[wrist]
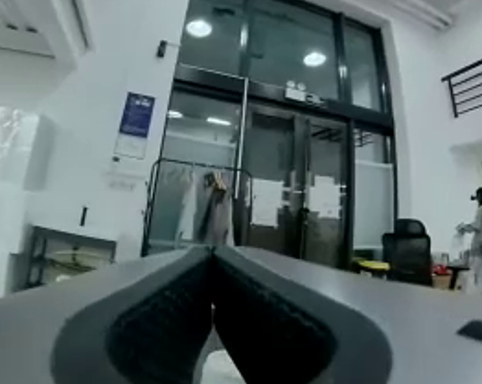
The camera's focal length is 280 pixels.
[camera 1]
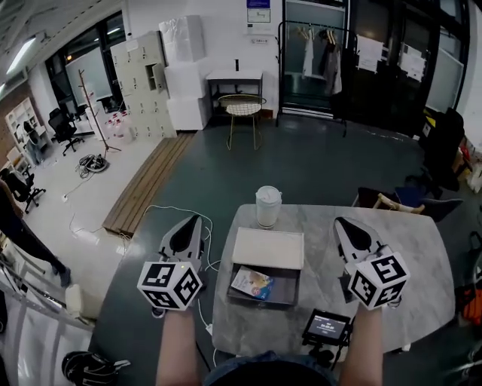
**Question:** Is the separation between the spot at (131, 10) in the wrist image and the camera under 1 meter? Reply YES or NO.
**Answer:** NO.

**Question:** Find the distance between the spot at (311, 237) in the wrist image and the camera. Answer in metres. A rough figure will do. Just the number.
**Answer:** 3.4

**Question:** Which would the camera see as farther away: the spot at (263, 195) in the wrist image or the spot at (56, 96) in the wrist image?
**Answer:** spot at (263, 195) in the wrist image

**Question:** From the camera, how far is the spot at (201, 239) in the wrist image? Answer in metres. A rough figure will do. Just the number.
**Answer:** 2.8

